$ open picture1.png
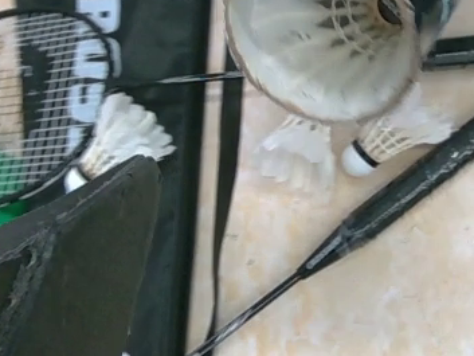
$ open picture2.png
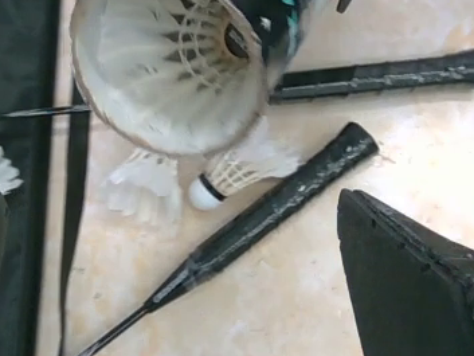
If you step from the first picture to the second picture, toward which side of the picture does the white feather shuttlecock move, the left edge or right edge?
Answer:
left edge
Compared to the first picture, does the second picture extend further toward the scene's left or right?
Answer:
right
